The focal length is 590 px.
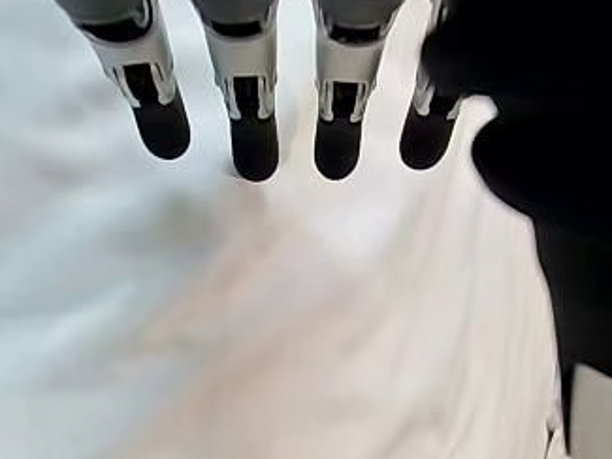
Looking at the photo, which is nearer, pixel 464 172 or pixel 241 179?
pixel 241 179

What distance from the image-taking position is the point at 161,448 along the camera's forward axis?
18.4 cm

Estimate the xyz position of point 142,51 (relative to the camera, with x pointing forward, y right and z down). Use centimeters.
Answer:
(12.9, -3.3, -3.6)

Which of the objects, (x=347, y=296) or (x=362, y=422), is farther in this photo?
(x=362, y=422)

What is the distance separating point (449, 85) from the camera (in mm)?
63

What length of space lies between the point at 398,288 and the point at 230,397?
9.8 cm

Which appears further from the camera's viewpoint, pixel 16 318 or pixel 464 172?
pixel 464 172

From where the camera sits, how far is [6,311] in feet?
0.623

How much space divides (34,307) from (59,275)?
0.043 feet

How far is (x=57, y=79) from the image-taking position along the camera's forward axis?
0.185 m

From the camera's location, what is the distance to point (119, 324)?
0.184m

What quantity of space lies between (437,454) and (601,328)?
0.346 metres

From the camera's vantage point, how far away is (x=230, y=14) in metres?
0.122

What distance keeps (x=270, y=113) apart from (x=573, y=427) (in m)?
0.114

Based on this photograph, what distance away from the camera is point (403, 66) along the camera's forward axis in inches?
9.57

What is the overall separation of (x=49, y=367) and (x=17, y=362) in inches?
0.44

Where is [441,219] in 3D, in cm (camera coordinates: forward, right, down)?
(30.9, 7.2, -0.5)

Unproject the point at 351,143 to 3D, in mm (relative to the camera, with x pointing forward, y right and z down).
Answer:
(172, 13, -24)

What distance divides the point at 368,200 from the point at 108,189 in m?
0.093

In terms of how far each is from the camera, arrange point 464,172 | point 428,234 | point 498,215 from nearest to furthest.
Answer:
1. point 428,234
2. point 464,172
3. point 498,215

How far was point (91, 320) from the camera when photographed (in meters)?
0.184

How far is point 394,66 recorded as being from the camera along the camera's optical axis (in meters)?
0.238

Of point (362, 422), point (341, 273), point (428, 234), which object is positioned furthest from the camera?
point (428, 234)
